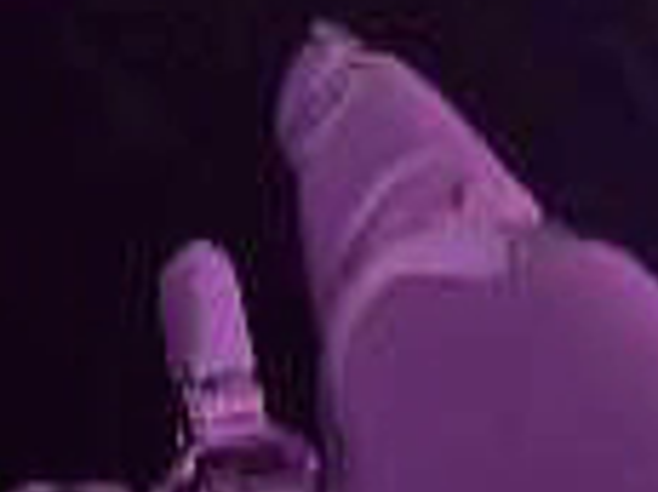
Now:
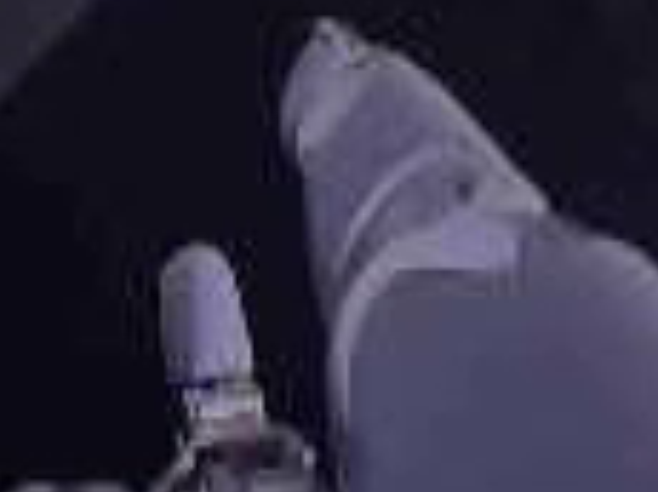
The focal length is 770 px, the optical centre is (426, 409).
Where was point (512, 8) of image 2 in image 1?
out of view
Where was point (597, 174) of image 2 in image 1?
[561, 122]
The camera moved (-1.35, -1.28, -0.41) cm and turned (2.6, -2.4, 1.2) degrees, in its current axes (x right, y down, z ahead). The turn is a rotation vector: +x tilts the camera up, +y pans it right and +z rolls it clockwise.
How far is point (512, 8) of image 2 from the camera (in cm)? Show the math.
Same point in image 1: out of view, so can't triangulate
Depth by eye ≈ 104.3 cm
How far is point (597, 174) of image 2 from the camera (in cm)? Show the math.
Same point in image 1: (561, 122)
Lens distortion: too large to triangulate
Depth by eye ≈ 100.4 cm
